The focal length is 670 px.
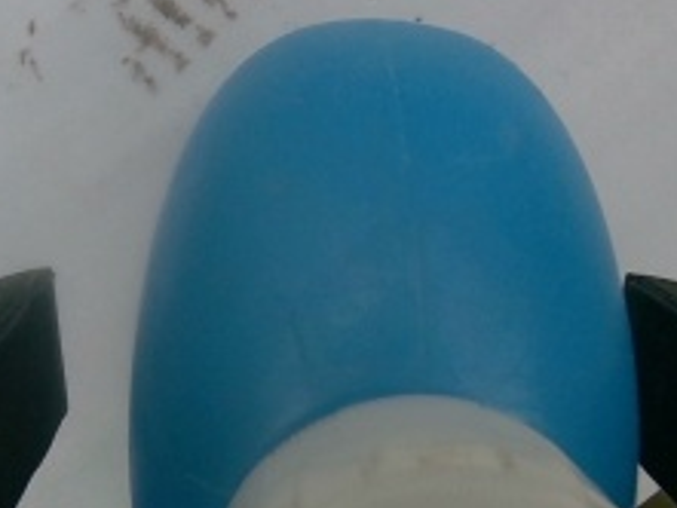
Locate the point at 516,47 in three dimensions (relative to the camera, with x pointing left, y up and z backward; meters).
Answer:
(-0.057, 0.067, -0.222)

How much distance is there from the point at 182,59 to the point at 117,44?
0.070 feet

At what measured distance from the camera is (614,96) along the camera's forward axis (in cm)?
22.8

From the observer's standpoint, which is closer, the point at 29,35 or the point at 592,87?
the point at 29,35

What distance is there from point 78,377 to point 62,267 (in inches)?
1.56

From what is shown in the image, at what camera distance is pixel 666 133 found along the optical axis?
0.761 ft

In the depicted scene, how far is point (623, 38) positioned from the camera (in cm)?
22.5

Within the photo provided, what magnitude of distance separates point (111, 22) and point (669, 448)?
192 millimetres

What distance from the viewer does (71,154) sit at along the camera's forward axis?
8.38 inches

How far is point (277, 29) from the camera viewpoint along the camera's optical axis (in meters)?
0.213

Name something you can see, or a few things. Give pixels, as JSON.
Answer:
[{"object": "bottle", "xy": [384, 289]}]

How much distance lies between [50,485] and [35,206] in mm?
101

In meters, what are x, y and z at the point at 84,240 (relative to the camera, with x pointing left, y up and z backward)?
(0.086, 0.005, -0.218)

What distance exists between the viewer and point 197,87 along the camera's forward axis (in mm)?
214

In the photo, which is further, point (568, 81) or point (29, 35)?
point (568, 81)

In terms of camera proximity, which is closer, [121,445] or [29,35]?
[29,35]

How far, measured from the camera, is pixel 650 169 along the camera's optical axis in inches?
9.19

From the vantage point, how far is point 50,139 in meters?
0.211
